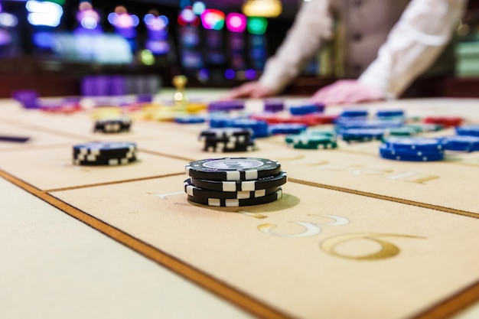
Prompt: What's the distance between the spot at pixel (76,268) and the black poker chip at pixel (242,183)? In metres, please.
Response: Somewhere around 0.078 metres.

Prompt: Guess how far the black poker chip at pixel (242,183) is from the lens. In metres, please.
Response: Approximately 0.341 metres.

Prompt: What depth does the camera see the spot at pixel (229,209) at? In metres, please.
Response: 0.344 metres or so.

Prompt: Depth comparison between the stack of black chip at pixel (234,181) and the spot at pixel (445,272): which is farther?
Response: The stack of black chip at pixel (234,181) is farther.

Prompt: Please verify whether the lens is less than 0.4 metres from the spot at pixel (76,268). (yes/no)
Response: yes

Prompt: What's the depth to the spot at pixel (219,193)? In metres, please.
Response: About 0.344 metres.

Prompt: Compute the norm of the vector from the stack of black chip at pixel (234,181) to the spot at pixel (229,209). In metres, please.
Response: ~0.012 metres

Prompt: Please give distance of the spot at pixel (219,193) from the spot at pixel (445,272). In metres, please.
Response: Looks like 0.099 metres.

